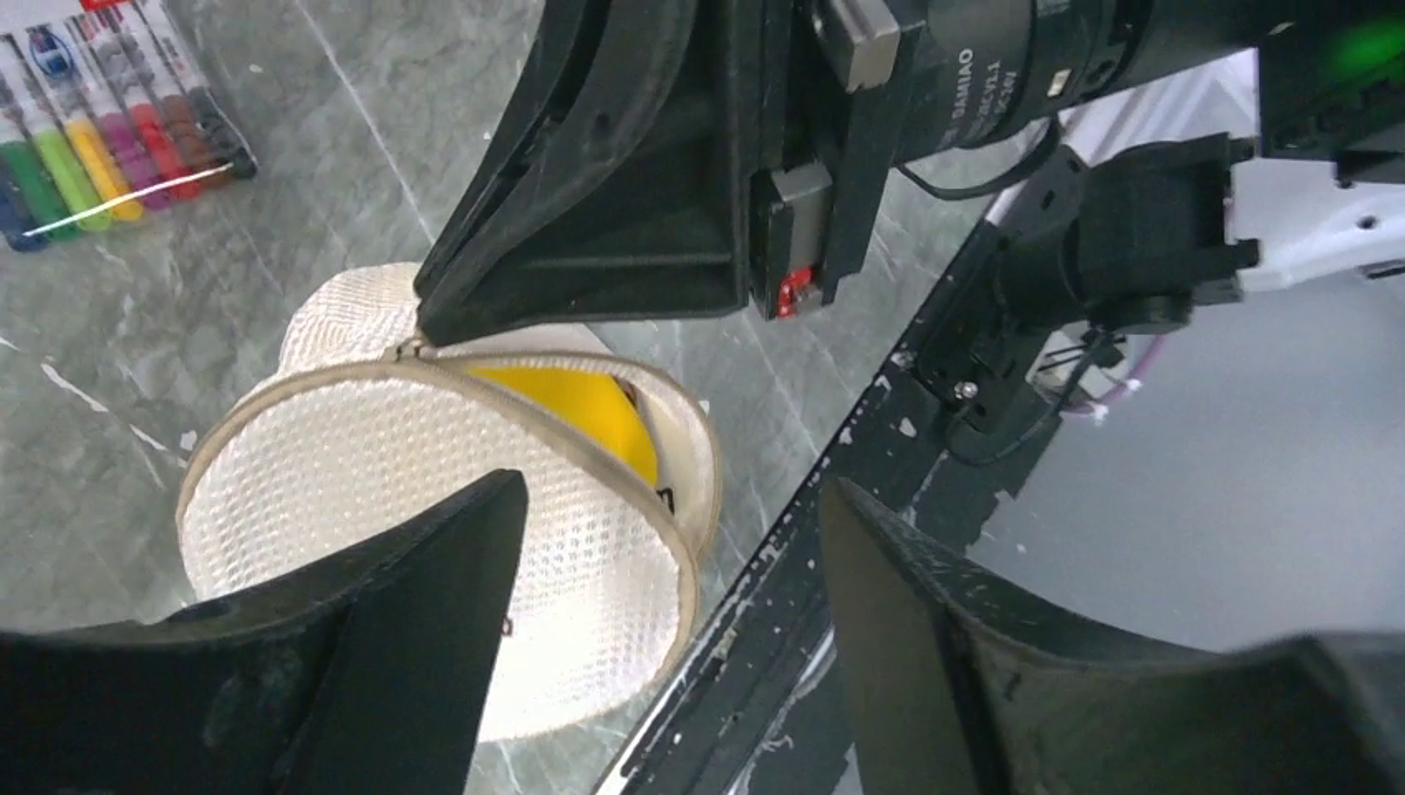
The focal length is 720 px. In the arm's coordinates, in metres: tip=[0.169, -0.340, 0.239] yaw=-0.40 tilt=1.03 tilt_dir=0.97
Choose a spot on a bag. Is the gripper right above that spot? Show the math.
Bag: pixel (383, 421)
Where the gripper would land: (619, 484)
Offset right in the image ~ -0.063 m
Offset up in the image ~ 0.017 m
Image right, in the arm's axes = (cos(yaw), sin(yaw)) = (cos(-0.40), sin(-0.40)) = (0.921, -0.389)
Image up, in the arm's axes = (-sin(yaw), cos(yaw)) = (0.389, 0.921)
Move = offset right * image right + offset up * image up = -0.063 * (0.921, -0.389) + 0.017 * (0.389, 0.921) = (-0.051, 0.040) m
Goal = tip + move = (0.169, -0.340) + (-0.051, 0.040) = (0.118, -0.300) m
Length of the move = sqrt((-0.051)**2 + 0.040**2) = 0.065 m
Lined up (within 0.02 m)? 0.065 >= 0.02, so no
